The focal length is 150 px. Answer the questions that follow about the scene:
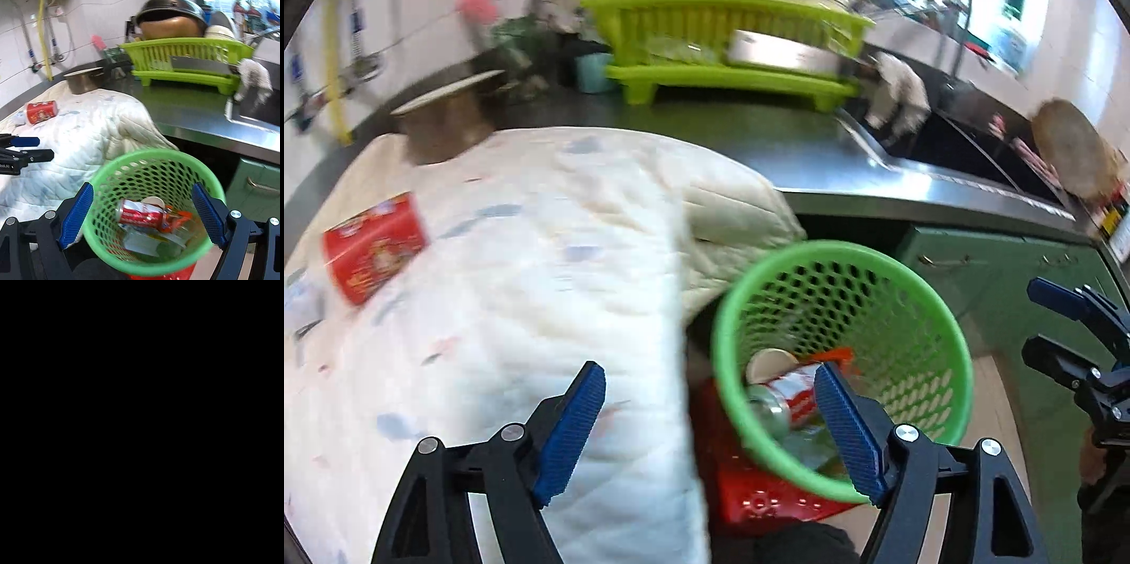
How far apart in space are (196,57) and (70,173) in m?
0.437

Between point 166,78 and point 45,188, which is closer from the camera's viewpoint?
point 45,188

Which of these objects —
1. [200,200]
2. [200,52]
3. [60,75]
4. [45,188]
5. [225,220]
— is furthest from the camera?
[60,75]

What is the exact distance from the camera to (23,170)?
0.857 ft

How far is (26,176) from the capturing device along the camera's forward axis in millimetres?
247

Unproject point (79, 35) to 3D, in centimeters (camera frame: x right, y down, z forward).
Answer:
(-33.1, -57.2, 63.2)

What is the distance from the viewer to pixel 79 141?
1.049ft

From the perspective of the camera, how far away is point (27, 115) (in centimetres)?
40.9

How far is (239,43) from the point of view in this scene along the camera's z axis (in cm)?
28.6

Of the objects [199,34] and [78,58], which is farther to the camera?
[78,58]

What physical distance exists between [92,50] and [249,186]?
870 millimetres

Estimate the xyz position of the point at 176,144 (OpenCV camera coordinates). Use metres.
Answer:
(0.090, 0.012, 0.365)

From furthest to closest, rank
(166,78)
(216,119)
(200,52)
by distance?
(166,78) > (200,52) > (216,119)

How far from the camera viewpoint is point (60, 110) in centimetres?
50.6

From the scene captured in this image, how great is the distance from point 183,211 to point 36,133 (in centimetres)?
49.9

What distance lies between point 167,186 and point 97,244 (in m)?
0.250

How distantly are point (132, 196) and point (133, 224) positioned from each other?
104 millimetres

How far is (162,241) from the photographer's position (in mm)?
335

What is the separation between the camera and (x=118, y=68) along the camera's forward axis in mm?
709

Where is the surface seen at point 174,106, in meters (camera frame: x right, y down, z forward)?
(0.091, -0.089, 0.390)

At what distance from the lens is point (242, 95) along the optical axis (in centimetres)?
31.8

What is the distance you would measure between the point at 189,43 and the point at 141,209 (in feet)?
1.532

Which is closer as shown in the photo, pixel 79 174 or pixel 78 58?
pixel 79 174
